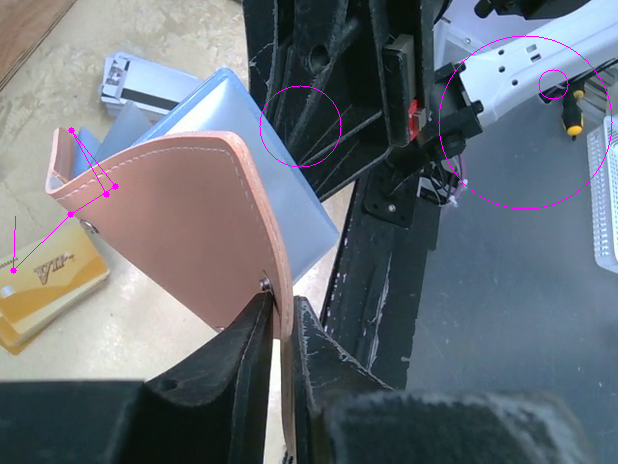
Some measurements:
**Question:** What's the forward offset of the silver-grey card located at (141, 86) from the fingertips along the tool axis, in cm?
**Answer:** Approximately 32.4 cm.

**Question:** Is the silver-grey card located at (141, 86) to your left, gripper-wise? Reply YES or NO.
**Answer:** YES.

